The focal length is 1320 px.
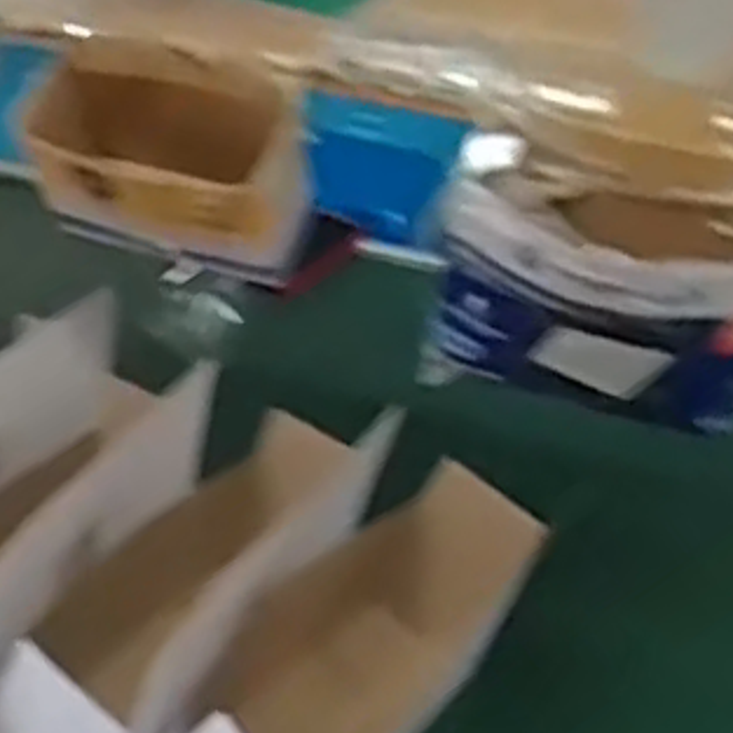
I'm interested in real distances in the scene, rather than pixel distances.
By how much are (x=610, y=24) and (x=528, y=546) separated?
324 mm

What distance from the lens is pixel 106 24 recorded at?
2.612 ft

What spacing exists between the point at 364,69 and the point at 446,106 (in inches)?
1.99

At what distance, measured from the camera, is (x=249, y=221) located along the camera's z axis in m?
0.74

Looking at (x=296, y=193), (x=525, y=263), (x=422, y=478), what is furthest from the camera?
(x=422, y=478)

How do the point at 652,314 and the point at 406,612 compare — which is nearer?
the point at 652,314

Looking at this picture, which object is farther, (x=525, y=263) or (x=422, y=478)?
(x=422, y=478)

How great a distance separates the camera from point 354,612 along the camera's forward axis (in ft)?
3.06

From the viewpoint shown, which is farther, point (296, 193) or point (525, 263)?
point (296, 193)

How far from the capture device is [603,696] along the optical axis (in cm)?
100.3

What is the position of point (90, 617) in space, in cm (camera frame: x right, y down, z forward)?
(-19.8, 18.0, 92.6)

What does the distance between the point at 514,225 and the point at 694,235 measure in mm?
115

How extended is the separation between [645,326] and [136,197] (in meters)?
0.29

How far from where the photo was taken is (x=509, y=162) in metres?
0.69

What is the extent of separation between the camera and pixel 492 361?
0.76 m

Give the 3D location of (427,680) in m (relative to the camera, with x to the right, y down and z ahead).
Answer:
(0.045, 0.229, 0.957)

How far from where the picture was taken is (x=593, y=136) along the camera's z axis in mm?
704

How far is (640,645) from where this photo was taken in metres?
1.01

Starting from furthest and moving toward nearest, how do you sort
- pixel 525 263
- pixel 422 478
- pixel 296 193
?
pixel 422 478
pixel 296 193
pixel 525 263

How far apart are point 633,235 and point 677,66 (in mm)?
94

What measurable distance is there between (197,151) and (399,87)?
0.14 m

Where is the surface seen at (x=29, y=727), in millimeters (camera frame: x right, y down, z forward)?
(-184, 197, 696)

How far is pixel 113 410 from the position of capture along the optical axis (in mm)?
989
